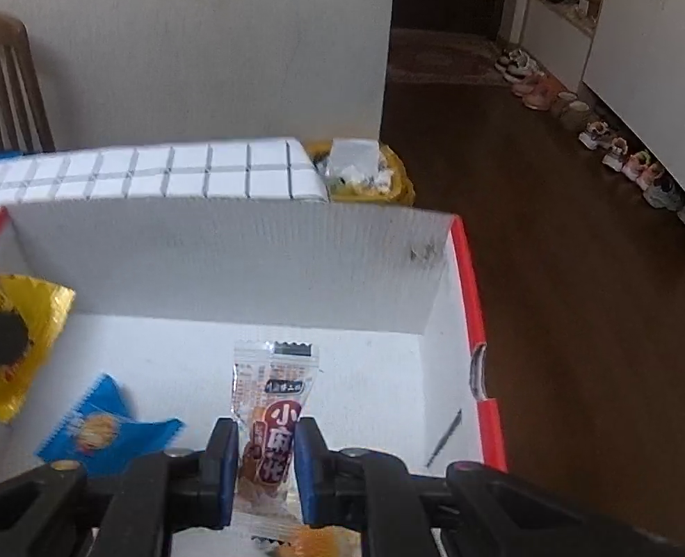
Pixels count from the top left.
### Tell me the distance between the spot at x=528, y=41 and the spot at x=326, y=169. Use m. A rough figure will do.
2.0 meters.

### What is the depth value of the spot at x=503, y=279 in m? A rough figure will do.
1.5 meters.

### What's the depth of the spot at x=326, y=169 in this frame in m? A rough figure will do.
1.2 meters.

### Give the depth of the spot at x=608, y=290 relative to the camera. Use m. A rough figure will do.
1.5 meters.

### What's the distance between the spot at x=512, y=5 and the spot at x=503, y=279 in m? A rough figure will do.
1.9 meters.

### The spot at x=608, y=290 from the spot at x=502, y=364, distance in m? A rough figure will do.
0.5 meters.

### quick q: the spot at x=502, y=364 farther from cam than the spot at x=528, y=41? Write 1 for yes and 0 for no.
0

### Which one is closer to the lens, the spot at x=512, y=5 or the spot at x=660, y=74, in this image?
The spot at x=660, y=74.

